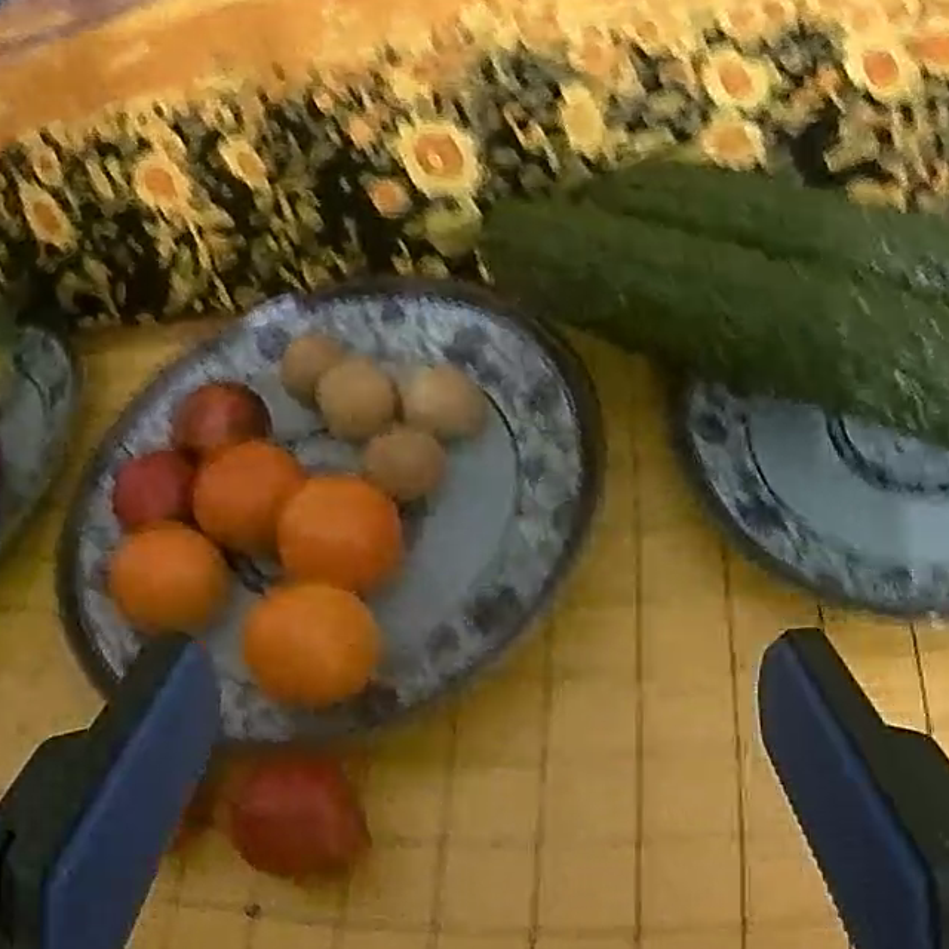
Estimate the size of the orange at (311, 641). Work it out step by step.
True size ~ 3.0 cm
Edges: (311, 583), (311, 706)
Size in the image = 706 - 583 = 123 px
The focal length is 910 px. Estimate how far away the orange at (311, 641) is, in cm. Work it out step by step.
Distance from the camera = focal length * true size / size in the image = 910 * 3.0 / 123 = 22.2 cm
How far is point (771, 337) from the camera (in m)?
0.223
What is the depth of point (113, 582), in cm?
24.0
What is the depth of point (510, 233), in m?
0.269
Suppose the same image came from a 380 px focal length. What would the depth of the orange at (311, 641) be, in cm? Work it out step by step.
Distance from the camera = focal length * true size / size in the image = 380 * 3.0 / 123 = 9.3 cm
